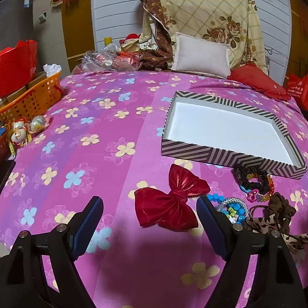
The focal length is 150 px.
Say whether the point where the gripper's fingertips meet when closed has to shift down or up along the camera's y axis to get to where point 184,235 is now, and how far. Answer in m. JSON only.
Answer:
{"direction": "down", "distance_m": 0.059}

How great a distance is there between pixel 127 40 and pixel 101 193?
1146mm

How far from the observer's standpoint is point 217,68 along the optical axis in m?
0.761

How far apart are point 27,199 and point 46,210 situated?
5.8 cm

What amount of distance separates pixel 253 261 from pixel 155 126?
0.304 meters

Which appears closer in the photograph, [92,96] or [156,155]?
[156,155]

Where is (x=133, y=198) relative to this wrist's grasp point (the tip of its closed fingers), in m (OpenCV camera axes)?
(-0.025, 0.022, 0.063)

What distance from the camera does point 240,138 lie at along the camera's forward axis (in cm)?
28.3

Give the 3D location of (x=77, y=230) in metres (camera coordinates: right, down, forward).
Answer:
(-0.043, 0.043, 0.066)

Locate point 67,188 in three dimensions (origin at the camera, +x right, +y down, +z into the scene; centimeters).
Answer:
(-13.8, 5.4, 19.9)

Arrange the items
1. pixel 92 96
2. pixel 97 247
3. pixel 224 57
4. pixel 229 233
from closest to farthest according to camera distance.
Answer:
pixel 229 233 → pixel 97 247 → pixel 92 96 → pixel 224 57

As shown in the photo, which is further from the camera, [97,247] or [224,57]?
[224,57]

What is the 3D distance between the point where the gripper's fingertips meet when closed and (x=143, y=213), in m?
0.038

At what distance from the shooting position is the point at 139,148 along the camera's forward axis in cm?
26.4

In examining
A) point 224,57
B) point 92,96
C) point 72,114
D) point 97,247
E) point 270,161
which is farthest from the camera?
point 224,57

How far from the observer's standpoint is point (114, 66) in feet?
2.585

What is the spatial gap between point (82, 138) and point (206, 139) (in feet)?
0.848

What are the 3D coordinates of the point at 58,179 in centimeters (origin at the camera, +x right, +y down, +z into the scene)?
(-16.4, 4.2, 21.1)

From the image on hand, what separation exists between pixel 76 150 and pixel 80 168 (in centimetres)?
5.4

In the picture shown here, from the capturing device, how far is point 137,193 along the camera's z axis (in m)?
0.171

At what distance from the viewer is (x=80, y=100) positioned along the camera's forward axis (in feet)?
1.459

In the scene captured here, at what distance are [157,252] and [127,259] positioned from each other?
3.6cm

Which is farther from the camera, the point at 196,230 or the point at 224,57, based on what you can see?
the point at 224,57

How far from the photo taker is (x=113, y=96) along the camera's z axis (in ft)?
1.305

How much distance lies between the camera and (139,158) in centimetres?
24.4

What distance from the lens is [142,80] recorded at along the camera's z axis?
56.8 centimetres

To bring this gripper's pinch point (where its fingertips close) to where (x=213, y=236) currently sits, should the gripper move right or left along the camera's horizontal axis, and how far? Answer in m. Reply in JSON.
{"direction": "right", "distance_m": 0.040}
